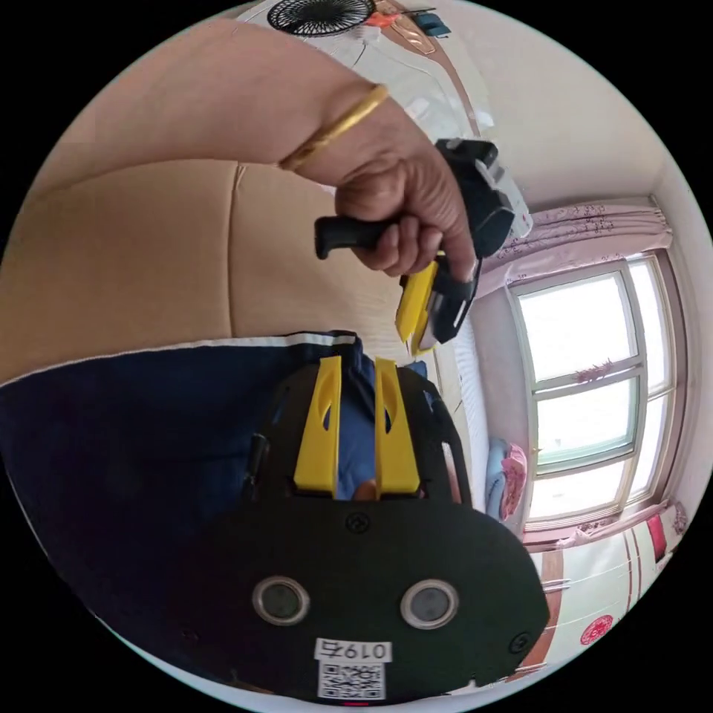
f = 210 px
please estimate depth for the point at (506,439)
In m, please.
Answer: Somewhere near 3.02 m.
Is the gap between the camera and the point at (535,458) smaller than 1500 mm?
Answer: Nope
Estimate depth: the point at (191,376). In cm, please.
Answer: It's 19 cm away.
